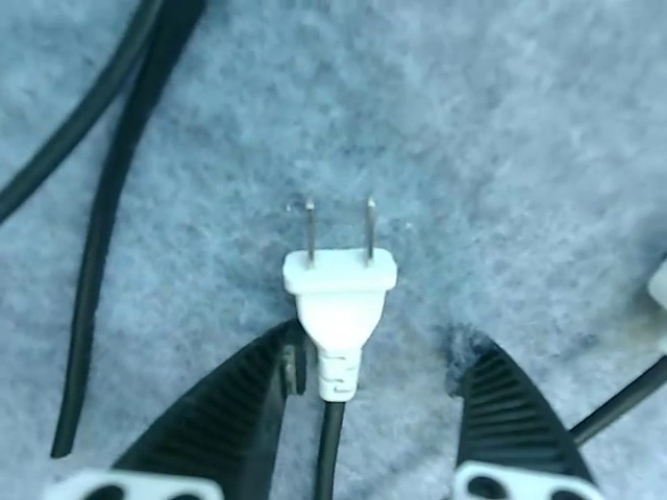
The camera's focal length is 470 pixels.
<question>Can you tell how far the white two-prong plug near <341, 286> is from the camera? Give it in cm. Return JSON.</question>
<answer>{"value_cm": 9.7}</answer>
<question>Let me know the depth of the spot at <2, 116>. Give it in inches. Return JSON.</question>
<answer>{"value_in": 3.8}</answer>
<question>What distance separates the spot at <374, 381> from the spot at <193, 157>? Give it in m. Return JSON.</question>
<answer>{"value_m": 0.071}</answer>
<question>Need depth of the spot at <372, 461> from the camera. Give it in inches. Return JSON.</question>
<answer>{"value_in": 5.2}</answer>
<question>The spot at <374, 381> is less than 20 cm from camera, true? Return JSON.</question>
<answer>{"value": true}</answer>
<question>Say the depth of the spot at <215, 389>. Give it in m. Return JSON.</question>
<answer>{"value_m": 0.097}</answer>
